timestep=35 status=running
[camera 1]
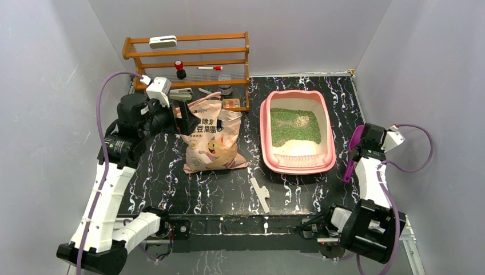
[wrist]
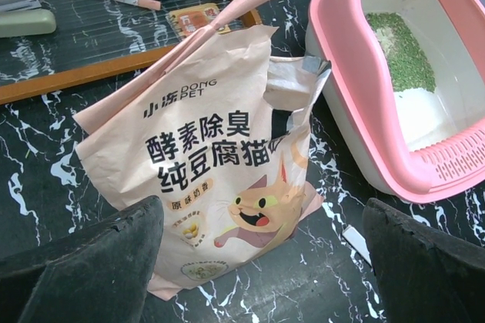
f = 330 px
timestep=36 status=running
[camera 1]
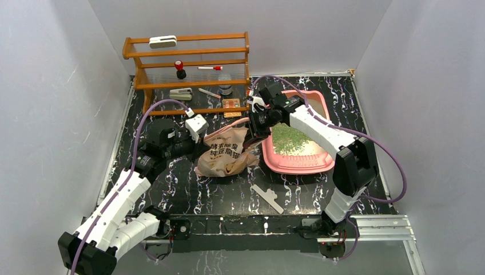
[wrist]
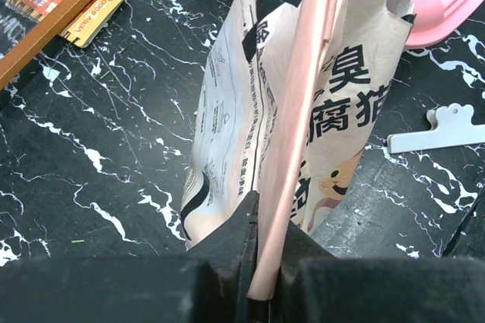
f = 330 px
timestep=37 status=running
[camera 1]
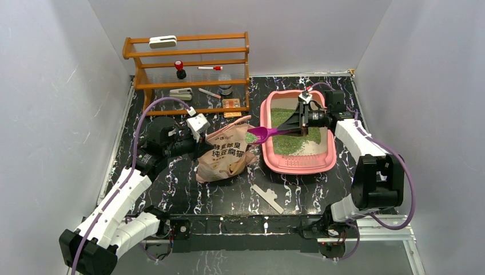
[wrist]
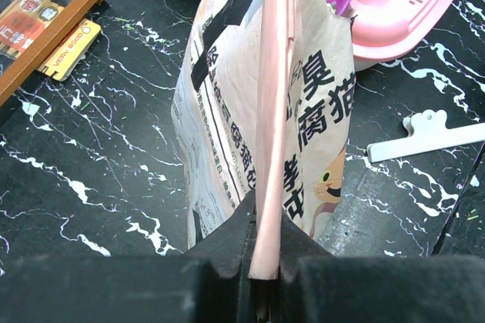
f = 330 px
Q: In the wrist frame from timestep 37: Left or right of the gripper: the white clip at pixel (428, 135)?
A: Pretty sure it's right.
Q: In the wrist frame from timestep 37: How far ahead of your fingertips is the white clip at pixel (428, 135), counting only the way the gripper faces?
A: Close to 17.9 centimeters.
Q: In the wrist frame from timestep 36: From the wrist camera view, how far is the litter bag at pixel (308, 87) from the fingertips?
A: Something like 7.2 centimeters.
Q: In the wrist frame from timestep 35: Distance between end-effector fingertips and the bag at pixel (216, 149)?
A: 16.7 centimeters in a straight line.
